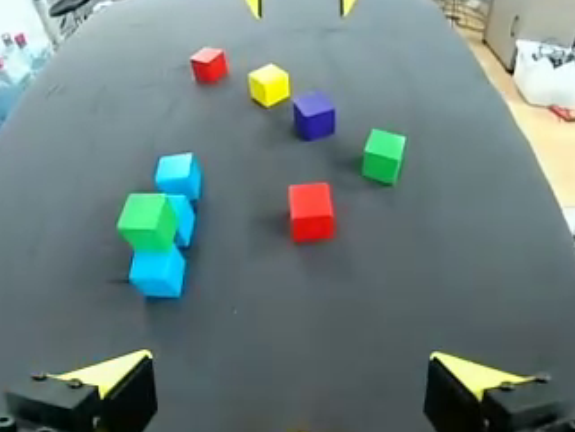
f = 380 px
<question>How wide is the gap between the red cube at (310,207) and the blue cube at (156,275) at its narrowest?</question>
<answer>8cm</answer>
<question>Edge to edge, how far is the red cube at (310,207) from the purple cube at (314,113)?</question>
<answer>8cm</answer>
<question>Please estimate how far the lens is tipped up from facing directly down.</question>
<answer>36°</answer>
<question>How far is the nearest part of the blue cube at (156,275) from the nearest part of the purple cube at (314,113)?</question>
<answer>16cm</answer>
